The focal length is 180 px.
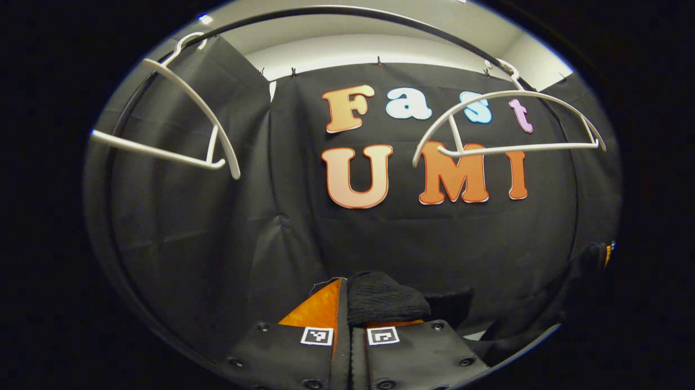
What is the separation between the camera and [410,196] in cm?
74.9

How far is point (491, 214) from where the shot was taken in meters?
0.66

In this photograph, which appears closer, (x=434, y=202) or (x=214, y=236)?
(x=214, y=236)

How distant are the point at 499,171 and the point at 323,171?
2.920 ft

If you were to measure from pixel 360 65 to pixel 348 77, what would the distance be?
142 millimetres

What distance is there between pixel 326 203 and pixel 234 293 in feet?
2.10

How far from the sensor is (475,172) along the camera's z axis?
677 mm

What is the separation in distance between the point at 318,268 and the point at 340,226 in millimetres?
302

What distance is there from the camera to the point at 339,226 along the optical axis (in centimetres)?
82.3

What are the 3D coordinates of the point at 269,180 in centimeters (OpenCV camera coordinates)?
(-39.5, -8.2, 84.6)

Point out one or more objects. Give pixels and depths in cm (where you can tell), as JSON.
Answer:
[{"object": "black cloth wall", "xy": [227, 227], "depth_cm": 58.3}, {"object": "black curved rail", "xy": [352, 13]}]

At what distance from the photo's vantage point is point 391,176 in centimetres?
77.4

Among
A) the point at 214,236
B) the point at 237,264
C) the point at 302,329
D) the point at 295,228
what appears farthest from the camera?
the point at 295,228

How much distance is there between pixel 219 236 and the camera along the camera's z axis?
532 millimetres

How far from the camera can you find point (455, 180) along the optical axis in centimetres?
69.9

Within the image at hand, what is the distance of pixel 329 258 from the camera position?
2.781ft

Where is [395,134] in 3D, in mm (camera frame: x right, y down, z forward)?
(225, -325, 785)

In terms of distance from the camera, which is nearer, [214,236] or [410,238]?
[214,236]
